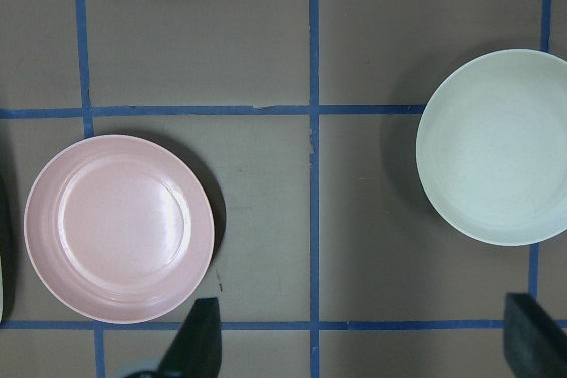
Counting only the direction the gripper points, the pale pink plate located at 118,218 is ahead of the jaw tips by 34.2 centimeters.
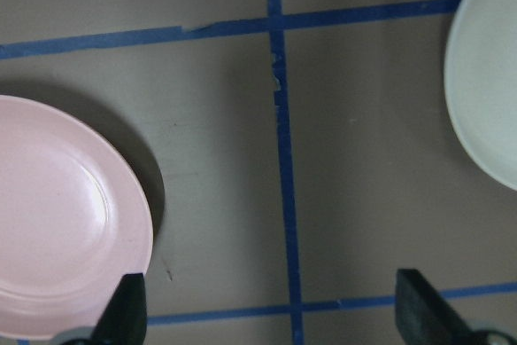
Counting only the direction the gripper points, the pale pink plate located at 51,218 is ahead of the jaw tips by 15.9 centimeters.
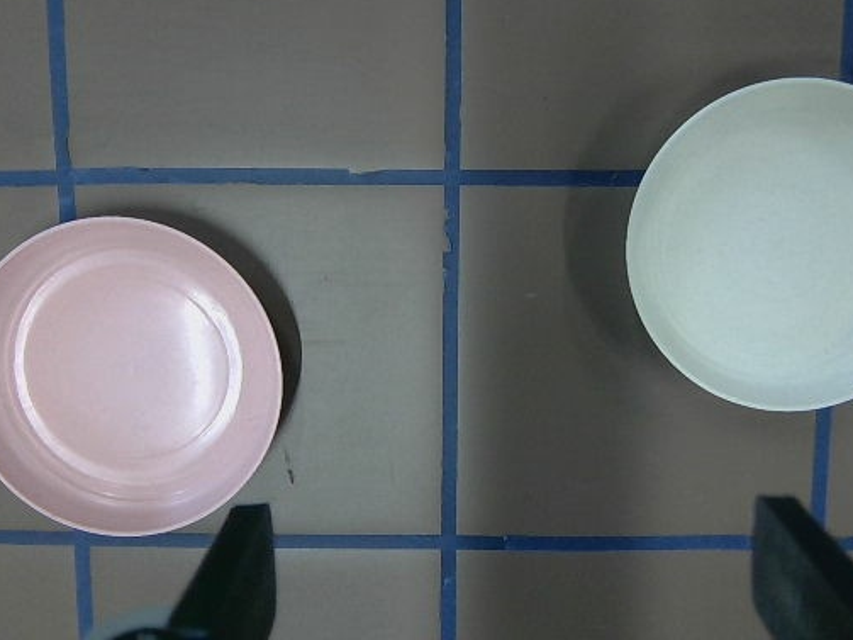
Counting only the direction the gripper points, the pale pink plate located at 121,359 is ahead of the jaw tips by 34.1 centimeters.
